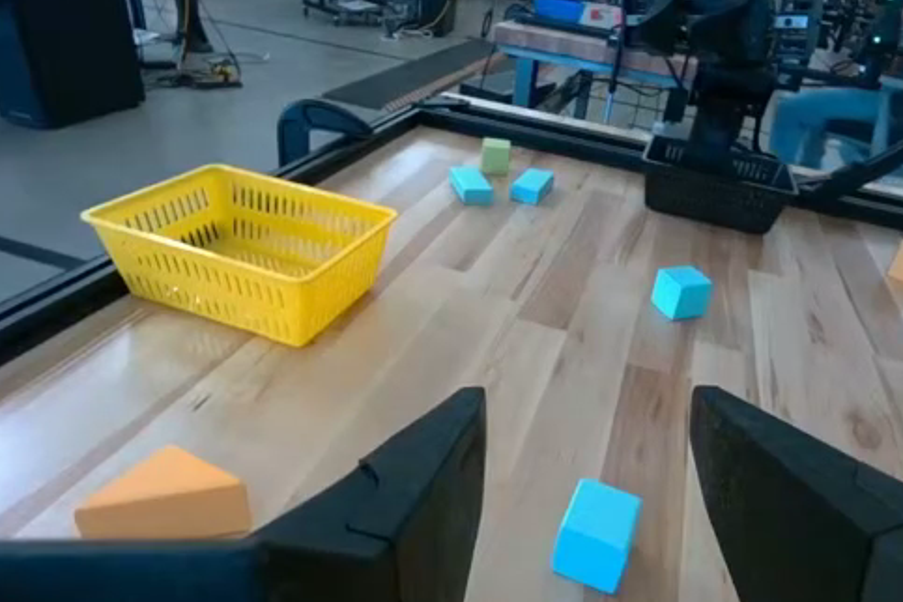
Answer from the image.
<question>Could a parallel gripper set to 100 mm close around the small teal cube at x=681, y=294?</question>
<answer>Yes</answer>
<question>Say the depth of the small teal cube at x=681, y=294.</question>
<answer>Around 451 mm.</answer>
